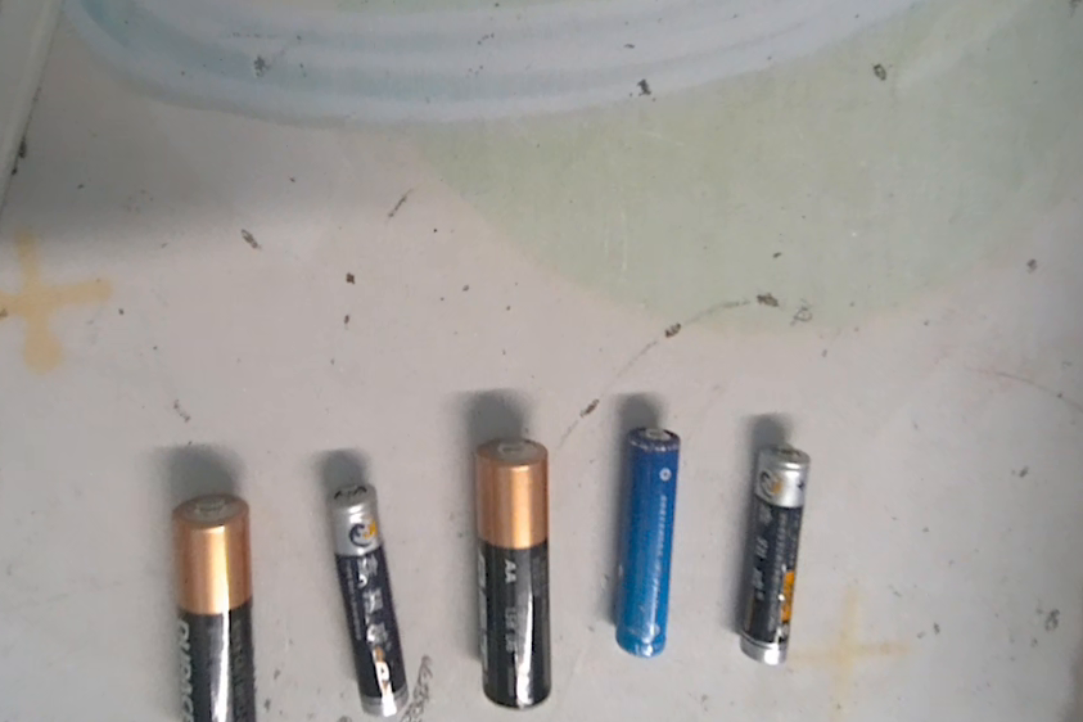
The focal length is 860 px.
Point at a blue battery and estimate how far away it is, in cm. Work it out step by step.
Location: (650, 446)
Opposite edges: (641, 655), (654, 428)
Size in pixels = sqrt((654 - 641)^2 + (655 - 428)^2) = 227 px
Physical size ≈ 4.5 cm
Depth = focal length * physical size / size in pixels = 860 * 4.5 / 227 = 17.0 cm
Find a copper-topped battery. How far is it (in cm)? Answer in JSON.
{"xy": [513, 466], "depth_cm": 16.2}
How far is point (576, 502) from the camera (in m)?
0.18
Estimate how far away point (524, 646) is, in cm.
16.7
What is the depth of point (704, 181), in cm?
17.1
